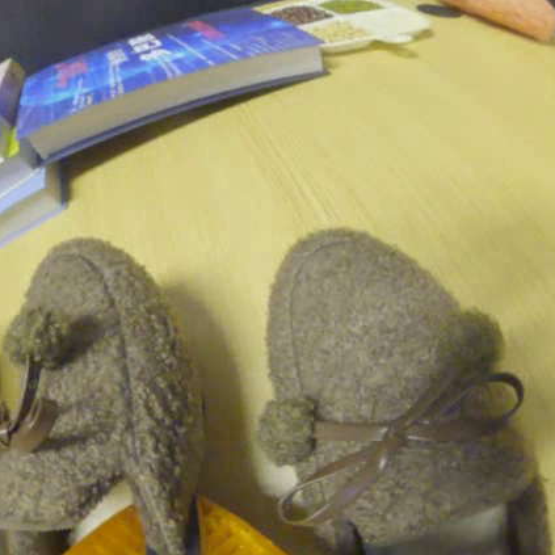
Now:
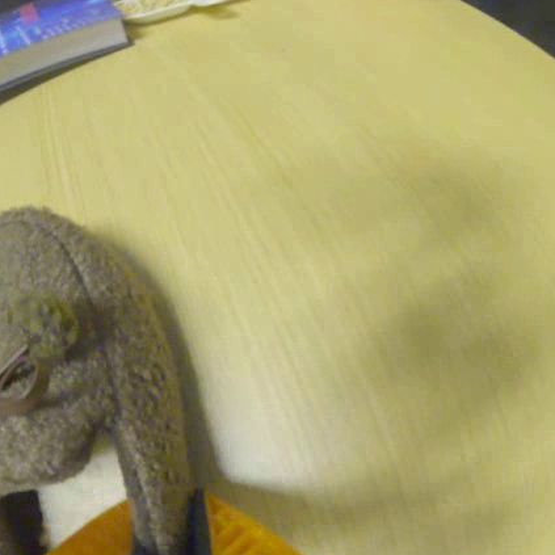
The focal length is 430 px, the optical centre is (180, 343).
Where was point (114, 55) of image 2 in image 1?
[314, 82]
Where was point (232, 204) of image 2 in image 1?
[493, 240]
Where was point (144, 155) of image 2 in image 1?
[396, 186]
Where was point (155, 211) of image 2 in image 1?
[425, 242]
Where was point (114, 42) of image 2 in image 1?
[313, 69]
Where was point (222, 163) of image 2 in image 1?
[472, 201]
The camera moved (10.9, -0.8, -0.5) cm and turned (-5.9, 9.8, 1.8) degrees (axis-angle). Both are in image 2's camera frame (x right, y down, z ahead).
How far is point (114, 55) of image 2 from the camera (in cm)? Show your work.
Same point in image 1: (314, 82)
Lens distortion: too large to triangulate
Depth ~ 27.5 cm
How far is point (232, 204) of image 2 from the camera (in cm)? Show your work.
Same point in image 1: (493, 240)
Lens distortion: too large to triangulate
Depth ~ 20.8 cm
